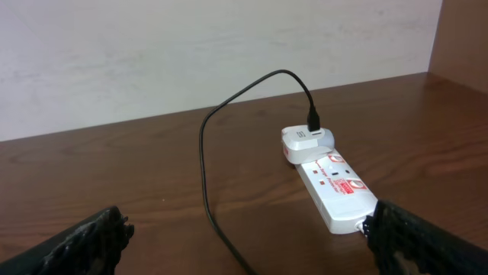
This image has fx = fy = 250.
Is the breadth of the white socket strip at pixel (345, 199) smaller than 3 cm?
no
